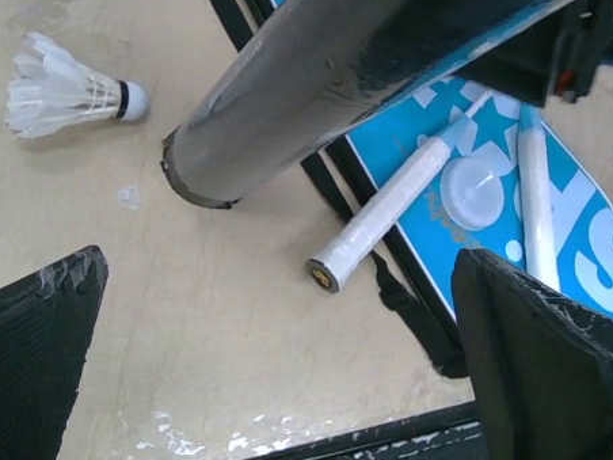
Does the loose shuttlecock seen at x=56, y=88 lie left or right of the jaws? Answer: left
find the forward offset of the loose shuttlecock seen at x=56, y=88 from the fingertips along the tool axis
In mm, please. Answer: 179
